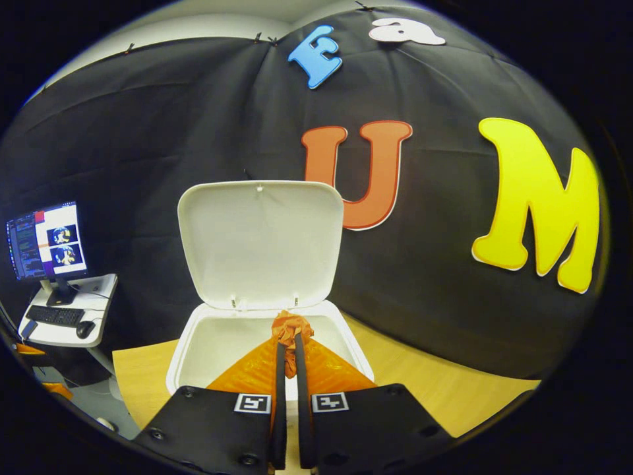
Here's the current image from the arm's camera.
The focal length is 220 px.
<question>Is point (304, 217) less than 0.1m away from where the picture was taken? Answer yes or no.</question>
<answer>no</answer>
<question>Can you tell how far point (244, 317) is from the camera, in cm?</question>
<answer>approx. 27.1cm</answer>
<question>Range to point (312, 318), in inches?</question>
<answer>approx. 11.3in</answer>
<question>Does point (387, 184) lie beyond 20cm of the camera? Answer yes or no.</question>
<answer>yes</answer>
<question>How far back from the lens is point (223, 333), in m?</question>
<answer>approx. 0.272m</answer>
